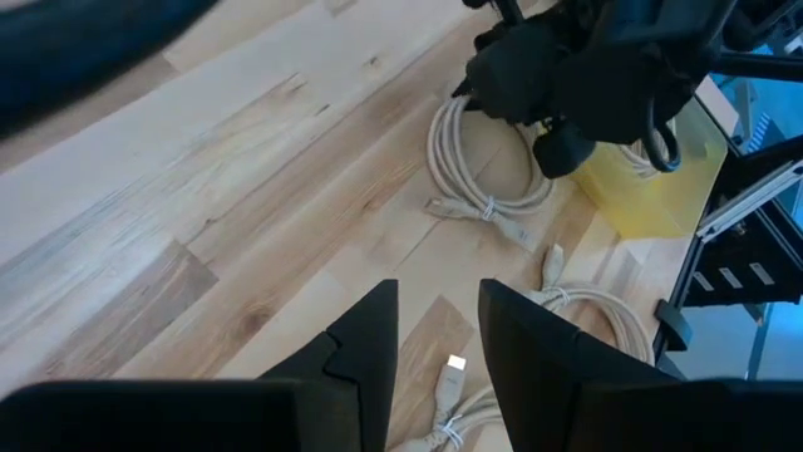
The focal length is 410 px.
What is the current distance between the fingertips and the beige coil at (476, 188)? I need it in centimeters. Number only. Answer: 29.5
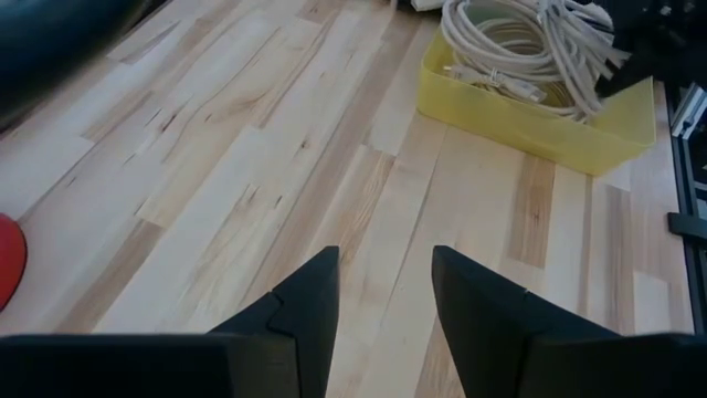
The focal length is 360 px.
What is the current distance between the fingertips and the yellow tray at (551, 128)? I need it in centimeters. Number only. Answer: 36.4
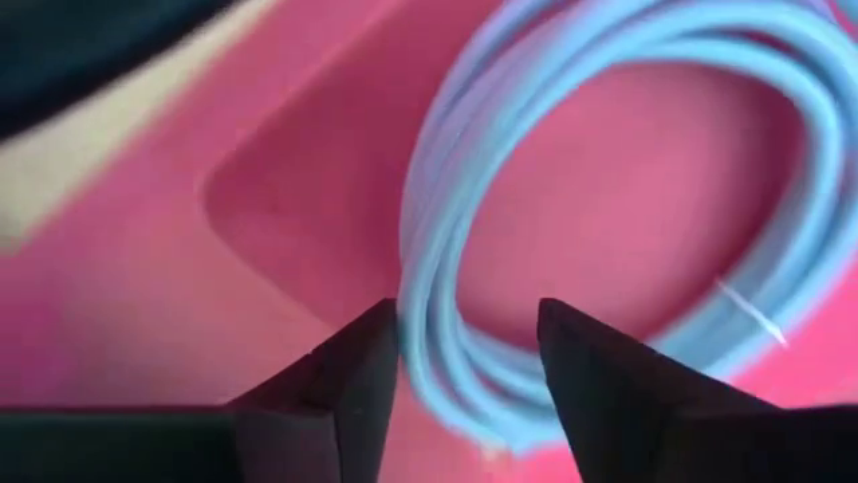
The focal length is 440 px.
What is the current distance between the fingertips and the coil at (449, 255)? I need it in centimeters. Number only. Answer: 1.9
